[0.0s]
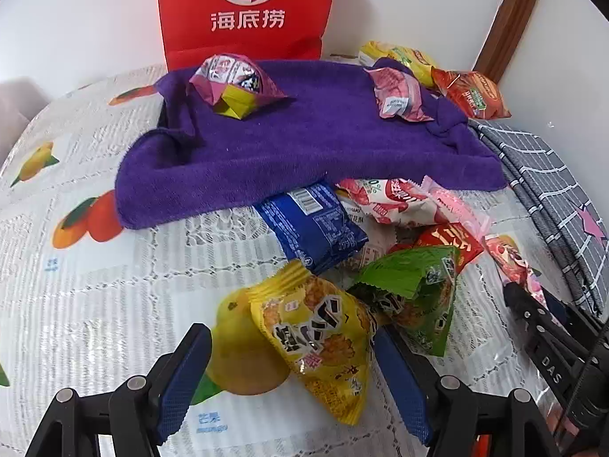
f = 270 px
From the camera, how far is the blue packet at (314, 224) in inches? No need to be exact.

6 in

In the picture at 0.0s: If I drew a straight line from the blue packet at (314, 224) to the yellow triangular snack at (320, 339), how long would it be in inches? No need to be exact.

3 in

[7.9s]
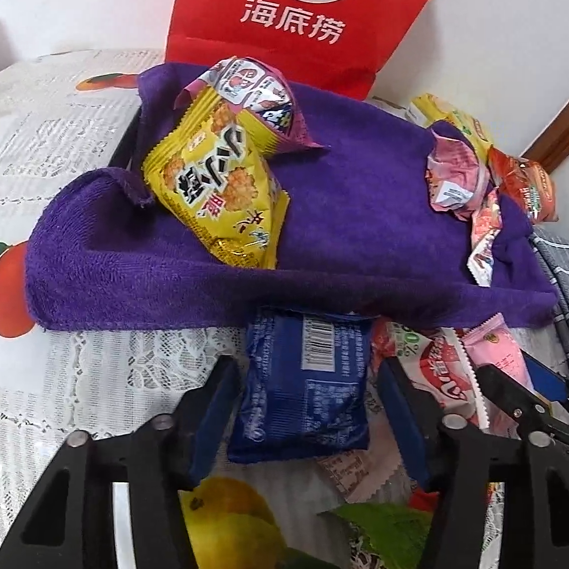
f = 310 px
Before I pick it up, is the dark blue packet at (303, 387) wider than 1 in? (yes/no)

Yes

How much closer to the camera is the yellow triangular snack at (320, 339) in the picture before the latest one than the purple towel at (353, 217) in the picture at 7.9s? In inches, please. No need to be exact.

3 in

